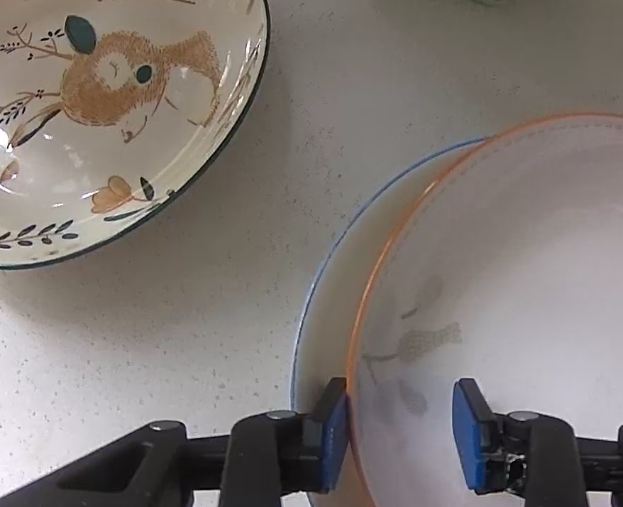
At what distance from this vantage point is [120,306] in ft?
0.664

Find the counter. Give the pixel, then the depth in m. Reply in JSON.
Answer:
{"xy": [122, 361], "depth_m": 0.197}

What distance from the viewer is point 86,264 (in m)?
0.207

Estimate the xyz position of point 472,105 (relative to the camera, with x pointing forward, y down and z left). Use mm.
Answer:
(238, -71, -74)

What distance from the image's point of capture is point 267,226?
21.5cm

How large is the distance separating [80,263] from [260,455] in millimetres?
151

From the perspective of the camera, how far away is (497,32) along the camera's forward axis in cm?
25.3

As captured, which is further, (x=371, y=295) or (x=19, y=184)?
(x=19, y=184)

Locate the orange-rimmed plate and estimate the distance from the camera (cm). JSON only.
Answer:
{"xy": [585, 284], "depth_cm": 17.8}

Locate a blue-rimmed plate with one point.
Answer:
(329, 276)

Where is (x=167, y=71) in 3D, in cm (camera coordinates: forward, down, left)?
(22.5, -8.1, 6.7)

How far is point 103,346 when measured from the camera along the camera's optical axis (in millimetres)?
198

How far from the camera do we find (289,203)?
0.218m

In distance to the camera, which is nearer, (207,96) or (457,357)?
(457,357)

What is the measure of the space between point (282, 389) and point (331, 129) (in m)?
0.111

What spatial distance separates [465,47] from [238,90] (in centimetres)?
12.0

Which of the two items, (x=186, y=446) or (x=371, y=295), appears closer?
(x=186, y=446)

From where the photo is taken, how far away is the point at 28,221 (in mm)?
200

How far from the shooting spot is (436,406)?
0.527 ft

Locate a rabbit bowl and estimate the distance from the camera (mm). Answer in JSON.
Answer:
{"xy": [79, 91], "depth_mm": 221}

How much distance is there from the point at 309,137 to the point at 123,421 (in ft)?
0.458
